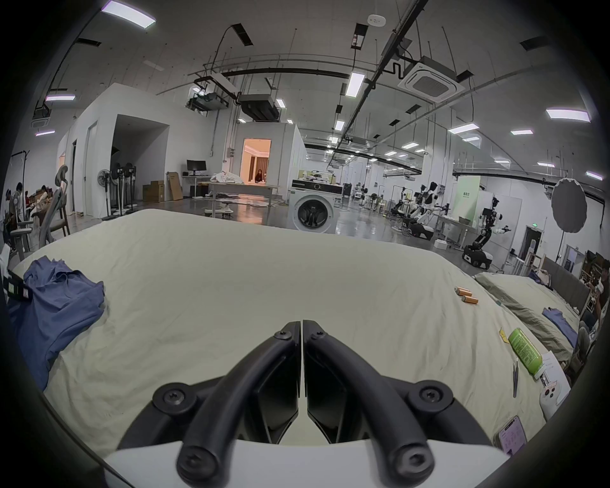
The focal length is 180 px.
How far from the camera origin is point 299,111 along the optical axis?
6.799 meters

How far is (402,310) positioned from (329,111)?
881.3cm

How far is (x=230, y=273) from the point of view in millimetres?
460

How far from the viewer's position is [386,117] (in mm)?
6370

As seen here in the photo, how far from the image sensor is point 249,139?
251.96 inches

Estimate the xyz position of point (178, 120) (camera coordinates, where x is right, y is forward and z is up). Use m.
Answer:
(-3.981, 3.837, 3.907)

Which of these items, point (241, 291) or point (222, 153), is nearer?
point (241, 291)

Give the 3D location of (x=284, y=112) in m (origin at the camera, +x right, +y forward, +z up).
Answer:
(-0.931, 6.825, 6.031)

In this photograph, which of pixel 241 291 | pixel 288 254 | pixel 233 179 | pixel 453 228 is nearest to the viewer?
pixel 241 291

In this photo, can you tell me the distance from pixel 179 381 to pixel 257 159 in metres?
7.908

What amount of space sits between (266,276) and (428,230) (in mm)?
4921

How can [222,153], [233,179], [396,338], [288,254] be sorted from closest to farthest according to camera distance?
[396,338] < [288,254] < [233,179] < [222,153]

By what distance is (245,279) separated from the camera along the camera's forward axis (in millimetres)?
446

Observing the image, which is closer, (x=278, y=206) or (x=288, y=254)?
(x=288, y=254)

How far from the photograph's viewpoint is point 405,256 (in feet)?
2.623

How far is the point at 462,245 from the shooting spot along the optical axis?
149.43 inches

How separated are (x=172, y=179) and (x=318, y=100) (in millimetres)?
6683

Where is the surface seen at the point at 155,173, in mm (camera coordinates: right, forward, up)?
(-4648, 4054, 2196)

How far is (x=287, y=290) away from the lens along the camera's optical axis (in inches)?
16.86

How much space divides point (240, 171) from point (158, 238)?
708.8cm

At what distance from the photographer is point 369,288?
1.600ft

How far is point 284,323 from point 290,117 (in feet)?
29.743
